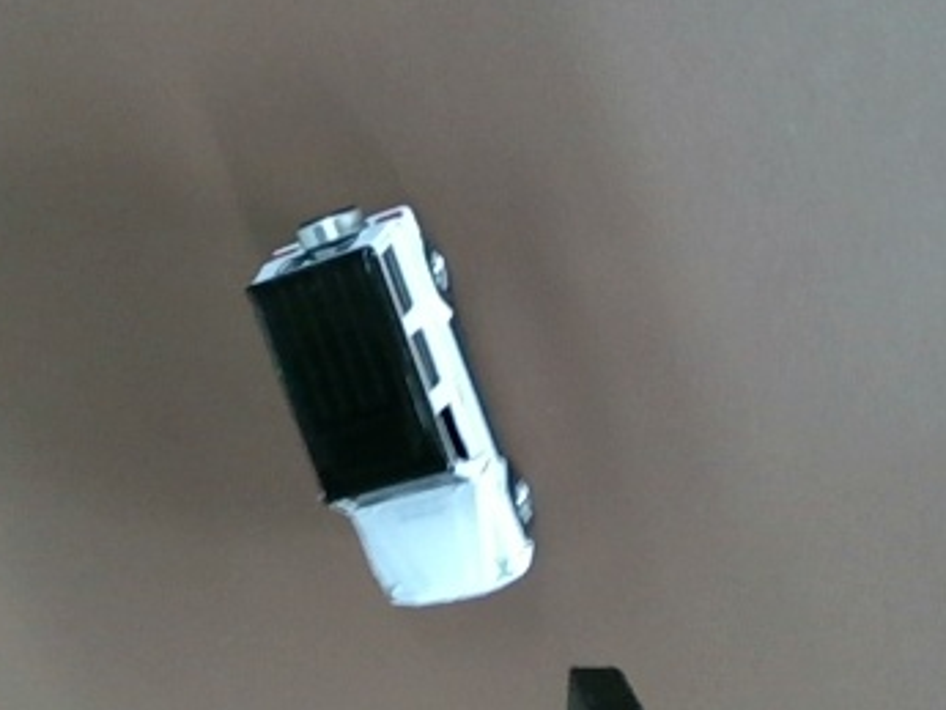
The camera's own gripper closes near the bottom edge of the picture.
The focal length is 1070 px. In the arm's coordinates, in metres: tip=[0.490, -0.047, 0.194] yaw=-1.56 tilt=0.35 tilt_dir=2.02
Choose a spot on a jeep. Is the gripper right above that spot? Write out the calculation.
Jeep: at (390, 442)
Spot straight below the gripper: (464, 368)
Offset right in the picture ≈ -0.017 m
Offset up in the picture ≈ -0.018 m
Picture right, in the arm's axes = (cos(yaw), sin(yaw)) = (cos(-1.56), sin(-1.56)) = (0.011, -1.000)
Picture up, in the arm's axes = (-sin(yaw), cos(yaw)) = (1.000, 0.011)
Move = offset right * picture right + offset up * picture up = -0.017 * (0.011, -1.000) + (-0.018) * (1.000, 0.011) = (-0.018, 0.017) m
New position = tip + move = (0.490, -0.047) + (-0.018, 0.017) = (0.472, -0.030) m
Length of the move = sqrt((-0.018)^2 + 0.017^2) = 0.025 m
Lined up (within 0.02 m)? 0.025 >= 0.02, so no
